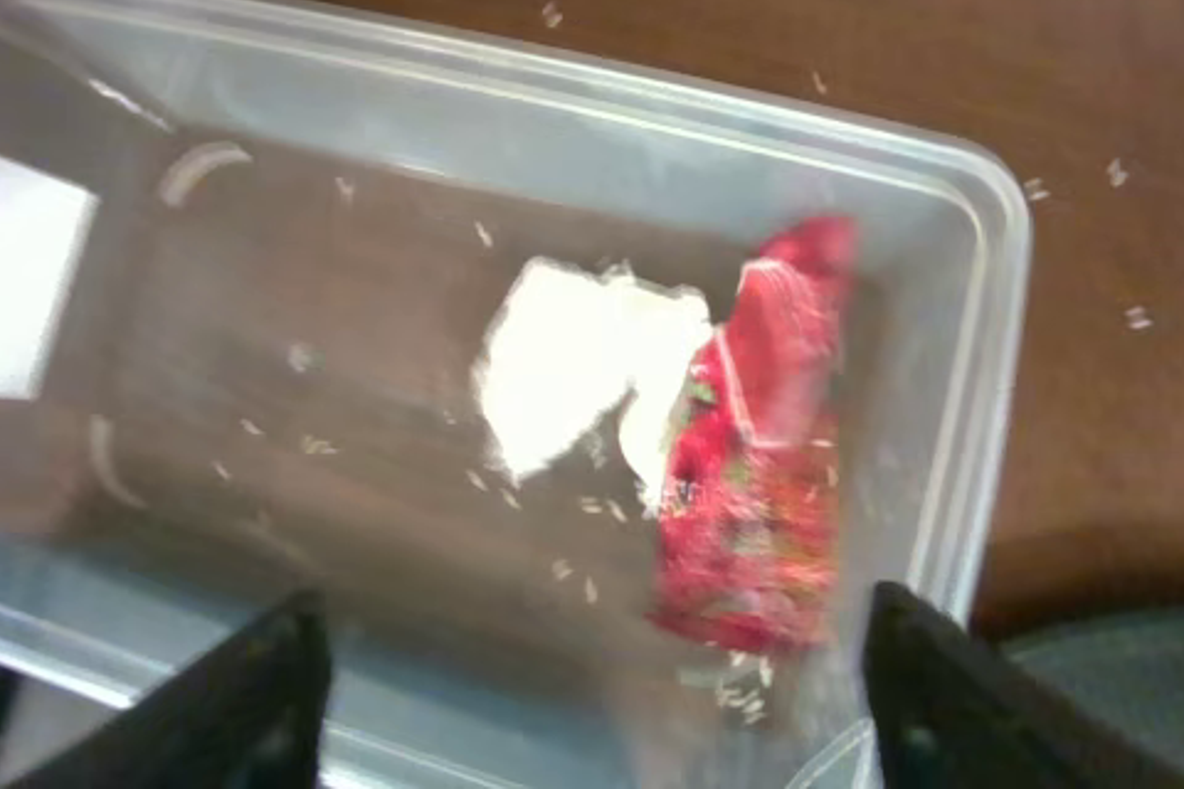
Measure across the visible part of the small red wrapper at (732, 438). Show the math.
Physical size ≈ 5.7 cm
Opposite edges: (676, 435), (838, 444)
Size in pixels = √((838 − 676)² + (444 − 435)²) = 162 px
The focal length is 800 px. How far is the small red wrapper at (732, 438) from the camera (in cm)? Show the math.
Distance = focal length × physical size / size in pixels = 800 × 5.7 / 162 = 28.1 cm
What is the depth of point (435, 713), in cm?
29.3
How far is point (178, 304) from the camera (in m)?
0.335
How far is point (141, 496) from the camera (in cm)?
32.7
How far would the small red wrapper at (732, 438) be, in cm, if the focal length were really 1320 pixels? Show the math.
Distance = focal length × physical size / size in pixels = 1320 × 5.7 / 162 = 46.4 cm
